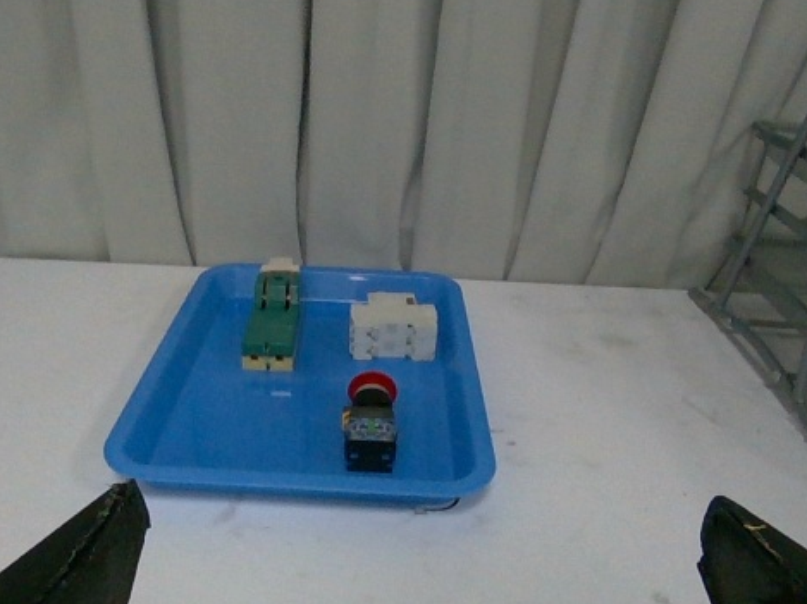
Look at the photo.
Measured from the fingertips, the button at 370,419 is 38.5 centimeters away.
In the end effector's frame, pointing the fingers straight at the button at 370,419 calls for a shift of 0.6 centimeters right and 21.8 centimeters down.
